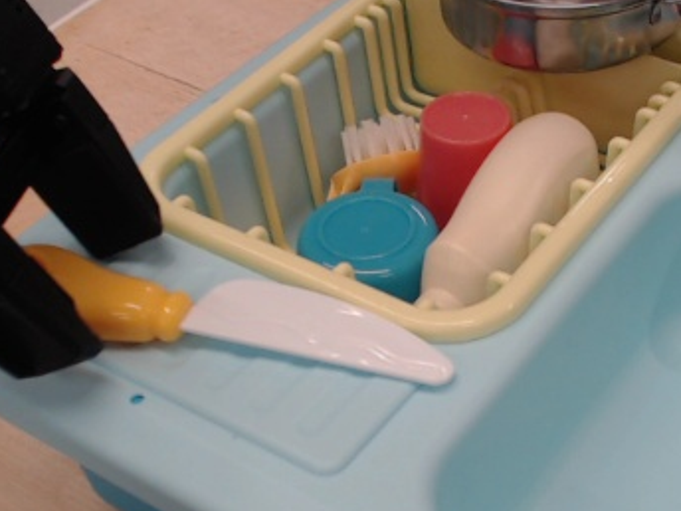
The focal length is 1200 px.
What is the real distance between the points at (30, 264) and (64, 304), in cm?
1.4
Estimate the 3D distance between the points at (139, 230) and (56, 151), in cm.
3.3
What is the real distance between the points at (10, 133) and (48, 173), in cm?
2.1
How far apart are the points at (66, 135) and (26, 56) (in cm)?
5.1
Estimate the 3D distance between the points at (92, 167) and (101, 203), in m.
0.012
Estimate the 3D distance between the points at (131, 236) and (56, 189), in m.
0.025
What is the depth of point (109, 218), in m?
0.358
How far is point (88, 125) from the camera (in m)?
0.338
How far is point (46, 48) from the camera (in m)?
0.298
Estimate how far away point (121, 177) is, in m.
0.347
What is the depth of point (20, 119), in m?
0.335
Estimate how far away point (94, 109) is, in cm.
34.2
